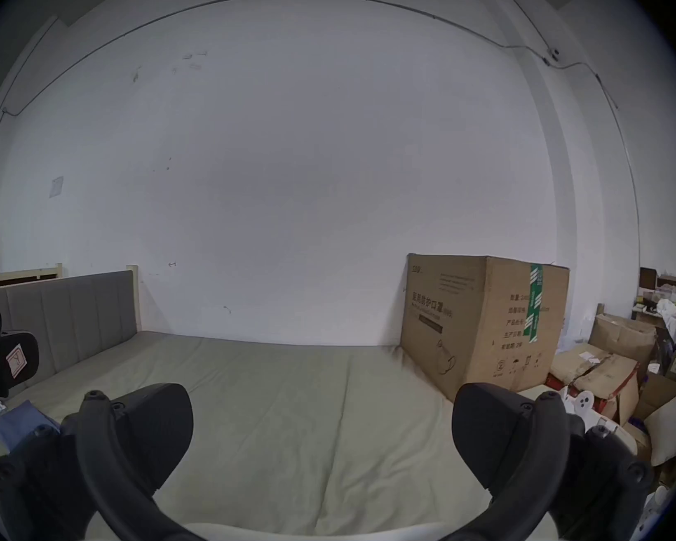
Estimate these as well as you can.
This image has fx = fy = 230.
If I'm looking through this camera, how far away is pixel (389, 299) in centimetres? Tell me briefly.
It's about 120.5 centimeters away.
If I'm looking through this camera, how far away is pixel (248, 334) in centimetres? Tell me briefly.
It's about 111.6 centimeters away.
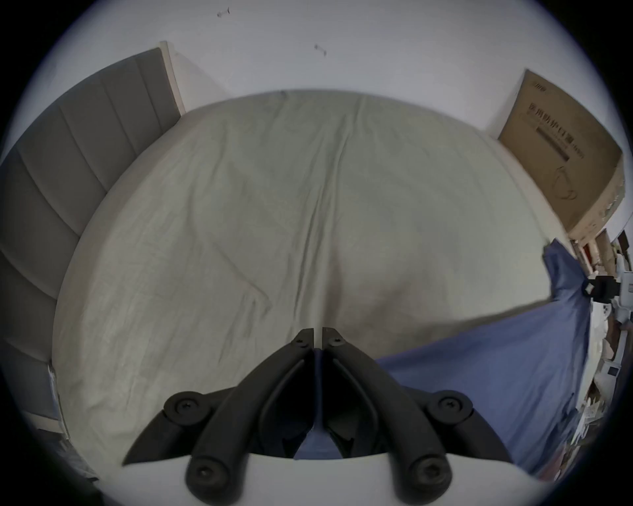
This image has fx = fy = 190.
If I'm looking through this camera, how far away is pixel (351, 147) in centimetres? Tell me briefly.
It's about 27.5 centimeters away.
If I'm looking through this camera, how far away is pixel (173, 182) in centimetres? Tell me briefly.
It's about 24.1 centimeters away.
